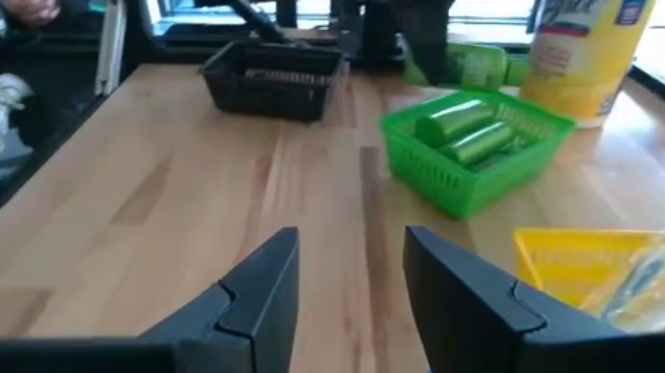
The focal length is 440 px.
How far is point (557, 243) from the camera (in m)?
0.276
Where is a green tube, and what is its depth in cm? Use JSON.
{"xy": [438, 127], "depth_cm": 39.3}
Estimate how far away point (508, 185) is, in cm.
38.9
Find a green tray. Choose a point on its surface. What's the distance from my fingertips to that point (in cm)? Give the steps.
Where the fingertips would meet: pixel (360, 242), depth ≈ 10.9 cm
Green tray: pixel (460, 191), depth ≈ 35.3 cm
Forward = object depth − fingertip depth = 35.3 − 10.9 = 24.4 cm
Right of the fingertips ≈ 10.4 cm
Down from the fingertips ≈ 0.0 cm
Distance = √(forward² + right² + down²) = √(24.4² + 10.4² + 0.0²) = 26.5 cm
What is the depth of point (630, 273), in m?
0.264
